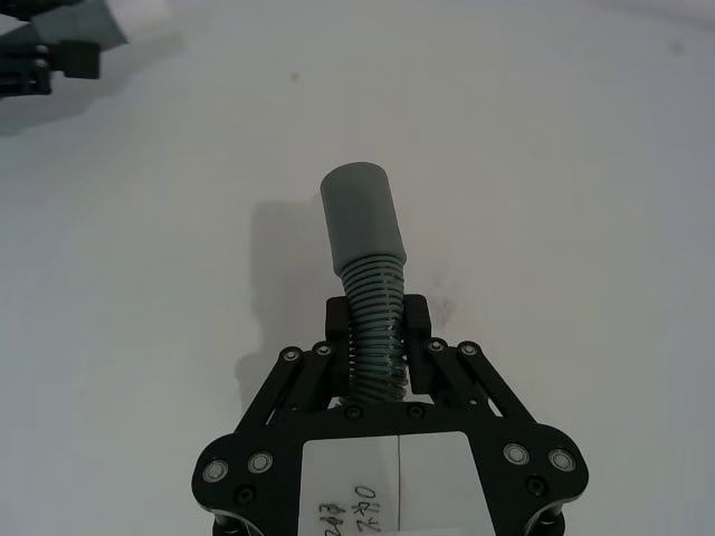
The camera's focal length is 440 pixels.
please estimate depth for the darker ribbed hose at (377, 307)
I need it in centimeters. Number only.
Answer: 15.9
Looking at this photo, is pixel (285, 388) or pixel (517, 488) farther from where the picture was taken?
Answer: pixel (285, 388)
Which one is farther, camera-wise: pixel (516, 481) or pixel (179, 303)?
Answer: pixel (179, 303)
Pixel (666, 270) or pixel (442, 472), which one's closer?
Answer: pixel (442, 472)
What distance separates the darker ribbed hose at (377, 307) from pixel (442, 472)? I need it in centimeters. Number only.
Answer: 6.9
